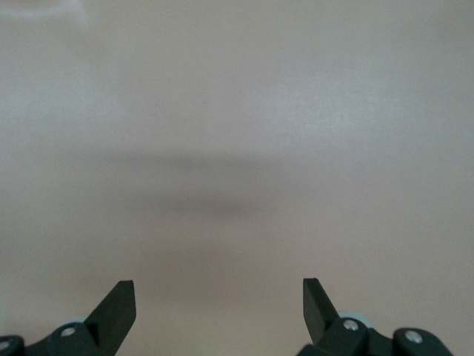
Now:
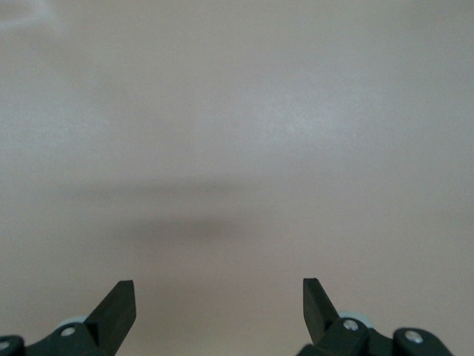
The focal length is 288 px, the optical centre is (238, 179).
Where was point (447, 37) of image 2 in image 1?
out of view
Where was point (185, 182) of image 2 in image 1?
[195, 177]
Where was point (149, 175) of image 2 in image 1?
[161, 167]
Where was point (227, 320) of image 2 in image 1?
[225, 309]
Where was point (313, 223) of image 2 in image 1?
[316, 227]
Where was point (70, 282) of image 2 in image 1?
[84, 260]
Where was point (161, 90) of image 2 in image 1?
[178, 86]
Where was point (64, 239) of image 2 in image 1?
[80, 220]
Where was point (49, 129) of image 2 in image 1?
[72, 117]
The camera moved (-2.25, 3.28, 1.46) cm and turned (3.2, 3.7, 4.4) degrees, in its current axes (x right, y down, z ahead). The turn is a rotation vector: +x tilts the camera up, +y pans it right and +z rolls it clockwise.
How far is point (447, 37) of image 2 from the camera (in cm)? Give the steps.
Same point in image 1: out of view, so can't triangulate
Estimated depth: about 54.9 cm
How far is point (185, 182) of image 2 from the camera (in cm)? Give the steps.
Same point in image 1: (195, 177)
Lens distortion: small
Corrected for the turn = (195, 177) rotated by (-3.2, -3.7, -4.4) degrees = (176, 197)
Disparity in y = 197 - 182 = 15 px
Pixels from centre = 197 - 179 = 18 px
Depth = (focal length * move down - pixels from centre * move ahead) / disparity = (288 * 3.28 - 18 * 1.46) / 15 = (944.64 - 26.28) / 15 = 918.36 / 15 = 61.2 cm
